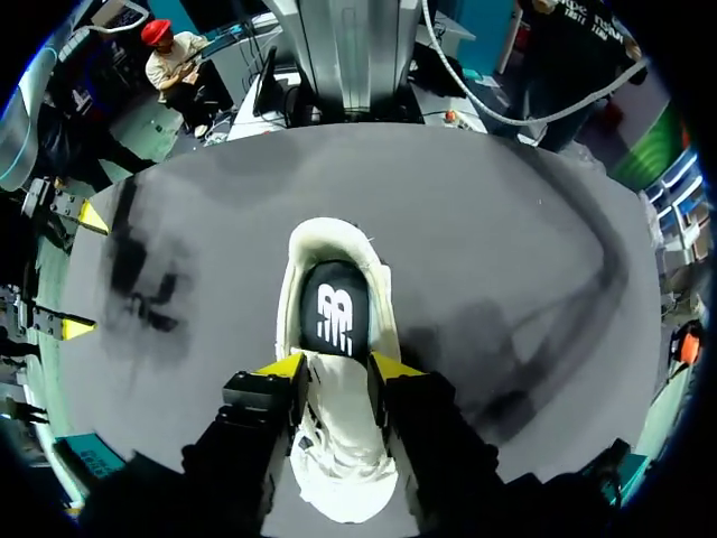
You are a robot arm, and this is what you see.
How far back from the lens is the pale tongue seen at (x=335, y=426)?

About 13.4 centimeters.

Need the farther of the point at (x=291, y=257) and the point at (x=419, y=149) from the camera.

The point at (x=419, y=149).

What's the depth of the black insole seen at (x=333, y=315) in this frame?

About 19.5 centimeters.

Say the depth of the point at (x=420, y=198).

About 25.9 centimeters.

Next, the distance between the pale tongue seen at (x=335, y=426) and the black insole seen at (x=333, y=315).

About 9.1 centimeters.

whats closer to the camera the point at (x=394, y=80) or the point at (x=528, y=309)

The point at (x=528, y=309).

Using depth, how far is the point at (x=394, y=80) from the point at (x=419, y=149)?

About 43.6 centimeters.

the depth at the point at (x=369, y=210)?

About 25.9 centimeters.

